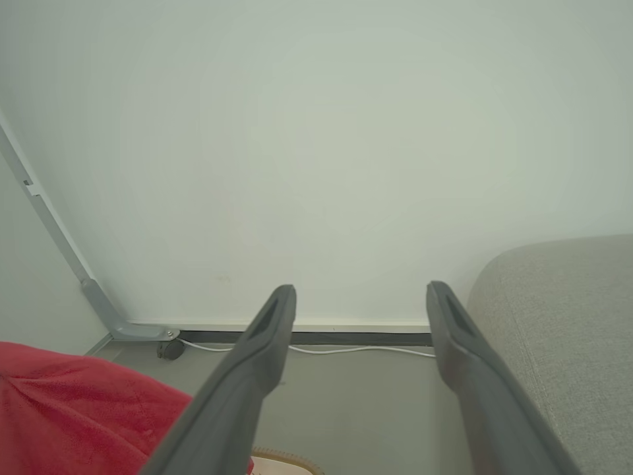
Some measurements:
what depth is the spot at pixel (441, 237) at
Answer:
roughly 64.2 cm
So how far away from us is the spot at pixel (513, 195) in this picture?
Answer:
roughly 56.4 cm
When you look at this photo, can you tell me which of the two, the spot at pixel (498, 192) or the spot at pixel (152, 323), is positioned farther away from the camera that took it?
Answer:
the spot at pixel (152, 323)
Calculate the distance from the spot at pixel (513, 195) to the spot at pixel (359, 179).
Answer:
roughly 28.5 cm
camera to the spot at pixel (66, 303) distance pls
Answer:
roughly 88.6 cm
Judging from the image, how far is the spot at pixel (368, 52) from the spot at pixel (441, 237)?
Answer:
roughly 35.6 cm
